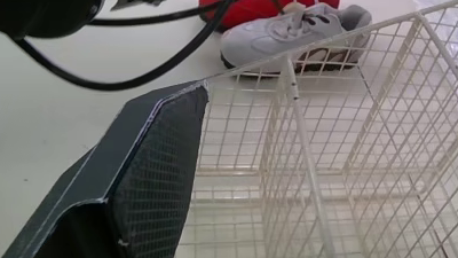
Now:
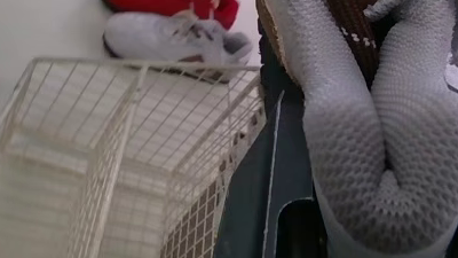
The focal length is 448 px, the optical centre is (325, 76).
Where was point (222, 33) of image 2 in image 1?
[335, 12]
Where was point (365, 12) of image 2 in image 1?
moved
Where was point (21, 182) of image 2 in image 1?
[204, 225]
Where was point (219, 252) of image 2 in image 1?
on the gripper
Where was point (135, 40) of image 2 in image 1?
[254, 49]
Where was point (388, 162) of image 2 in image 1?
moved
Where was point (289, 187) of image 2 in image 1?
on the gripper
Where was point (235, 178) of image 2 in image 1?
on the gripper
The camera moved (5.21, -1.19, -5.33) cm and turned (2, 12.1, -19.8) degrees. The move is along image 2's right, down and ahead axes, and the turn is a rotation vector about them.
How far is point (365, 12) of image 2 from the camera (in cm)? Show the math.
Same point in image 1: it moved, so can't triangulate
Depth ≈ 7.5 cm
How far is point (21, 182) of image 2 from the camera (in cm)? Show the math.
Same point in image 1: (204, 225)
Lens distortion: too large to triangulate
Depth ≈ 34.5 cm
